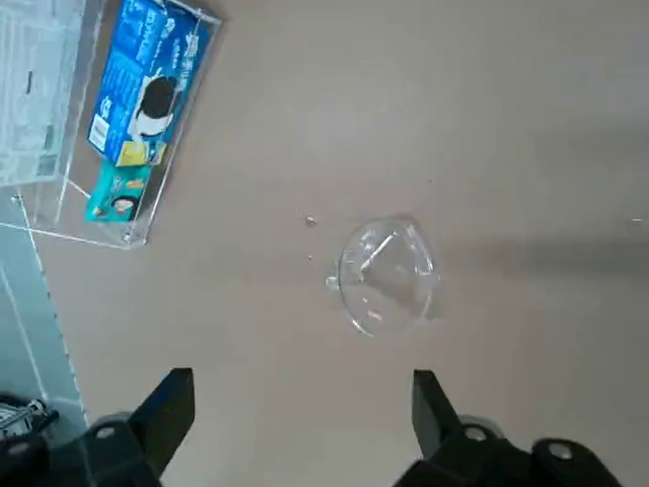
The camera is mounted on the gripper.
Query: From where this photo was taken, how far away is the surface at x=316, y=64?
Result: 394 mm from the camera.
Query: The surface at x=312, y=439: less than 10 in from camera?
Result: No
